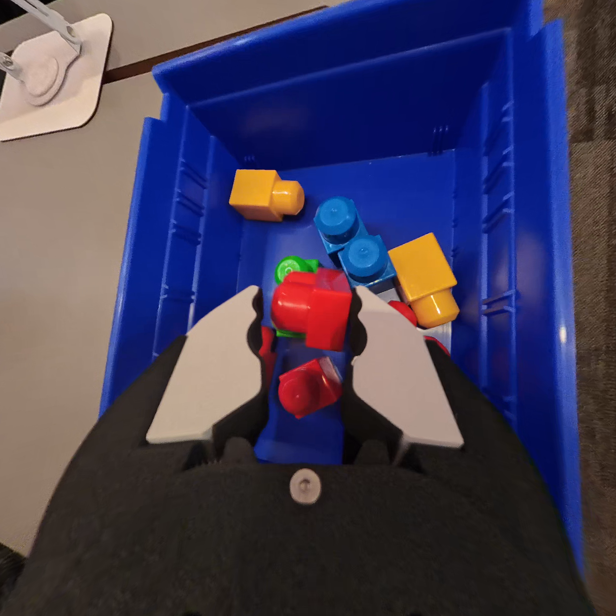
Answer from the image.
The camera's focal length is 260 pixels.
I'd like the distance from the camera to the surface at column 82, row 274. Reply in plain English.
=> 31.4 centimeters from the camera.
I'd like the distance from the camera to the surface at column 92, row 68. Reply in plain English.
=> Maybe 35.1 centimeters.
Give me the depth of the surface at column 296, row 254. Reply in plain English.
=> Depth: 23.3 centimeters.
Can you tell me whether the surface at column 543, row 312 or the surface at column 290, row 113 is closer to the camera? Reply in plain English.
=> The surface at column 543, row 312 is closer.
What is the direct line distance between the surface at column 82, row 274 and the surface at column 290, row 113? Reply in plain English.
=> Straight line: 30.8 centimeters.
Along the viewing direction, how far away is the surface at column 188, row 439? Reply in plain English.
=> About 6.1 centimeters from the camera.
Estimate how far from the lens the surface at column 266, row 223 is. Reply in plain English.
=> I'd say 24.5 centimeters.
